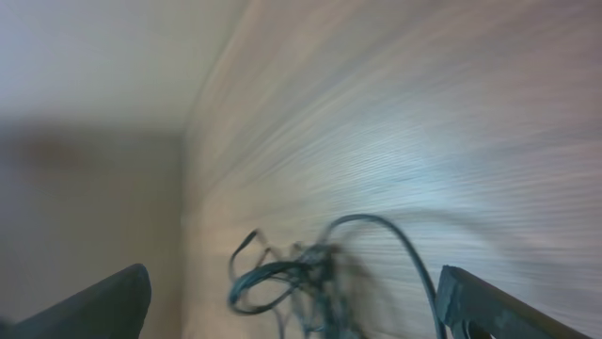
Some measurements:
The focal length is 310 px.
Query: Depth to the point at <164, 185>, please.
[1] 486 mm [2] 1854 mm [3] 3619 mm [4] 949 mm
Result: 4
Query: Depth to the point at <416, 14>, please.
[1] 305 mm [2] 204 mm
Result: 2
Query: Depth to the point at <290, 281>, please.
[1] 154 mm [2] 337 mm [3] 738 mm
Result: 2
Query: Depth to the point at <169, 210>, please.
[1] 331 mm [2] 665 mm [3] 942 mm [4] 469 mm
Result: 3
Query: Depth to the point at <26, 124>, please.
[1] 1458 mm [2] 827 mm
Result: 2
Query: Depth to the point at <568, 88>, please.
[1] 254 mm [2] 923 mm [3] 484 mm [4] 133 mm
Result: 4
Query: Depth of the point at <281, 81> from the viewer?
[1] 370 mm [2] 229 mm [3] 88 mm [4] 142 mm
Result: 1
